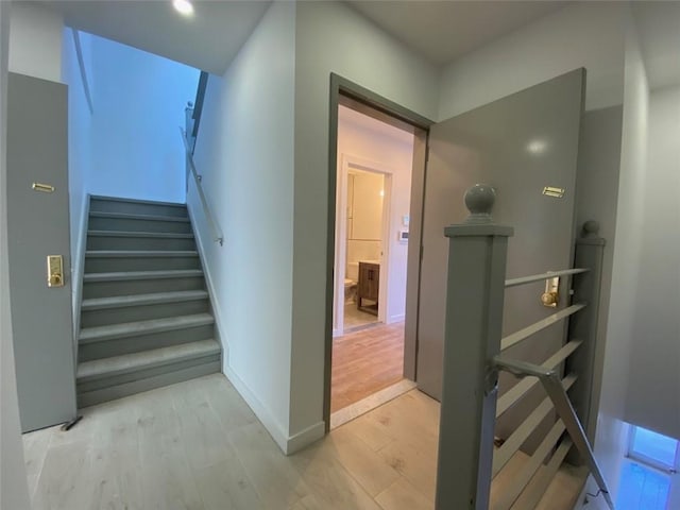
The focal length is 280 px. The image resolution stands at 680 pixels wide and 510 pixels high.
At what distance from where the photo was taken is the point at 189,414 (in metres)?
1.86

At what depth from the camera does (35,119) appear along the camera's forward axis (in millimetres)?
1574

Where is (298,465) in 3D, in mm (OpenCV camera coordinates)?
(-223, 1122, 1472)

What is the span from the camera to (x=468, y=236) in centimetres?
74

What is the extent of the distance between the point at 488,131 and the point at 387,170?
208 cm

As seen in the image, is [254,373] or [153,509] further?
[254,373]

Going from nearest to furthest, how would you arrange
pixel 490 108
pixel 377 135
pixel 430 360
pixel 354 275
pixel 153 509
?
1. pixel 153 509
2. pixel 490 108
3. pixel 430 360
4. pixel 377 135
5. pixel 354 275

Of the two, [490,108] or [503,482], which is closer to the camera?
[503,482]

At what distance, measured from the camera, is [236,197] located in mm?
2164

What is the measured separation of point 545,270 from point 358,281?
11.3 ft

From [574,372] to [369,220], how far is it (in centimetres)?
418

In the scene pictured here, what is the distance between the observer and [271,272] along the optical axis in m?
1.69

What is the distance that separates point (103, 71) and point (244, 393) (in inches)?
178

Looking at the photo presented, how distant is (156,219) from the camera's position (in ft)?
10.9

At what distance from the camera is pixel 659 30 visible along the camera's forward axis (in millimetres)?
1630

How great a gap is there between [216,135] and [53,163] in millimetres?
1285

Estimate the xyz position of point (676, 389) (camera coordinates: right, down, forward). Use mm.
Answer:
(2742, 1096, 2256)

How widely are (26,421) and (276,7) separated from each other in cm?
283

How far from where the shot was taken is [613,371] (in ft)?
6.09

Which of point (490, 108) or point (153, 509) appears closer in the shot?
point (153, 509)

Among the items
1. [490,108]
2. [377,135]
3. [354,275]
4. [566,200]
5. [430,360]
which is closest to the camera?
[566,200]

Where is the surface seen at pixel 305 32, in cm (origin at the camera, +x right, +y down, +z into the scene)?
(-18, -117, 145)

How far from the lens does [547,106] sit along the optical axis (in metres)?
1.50
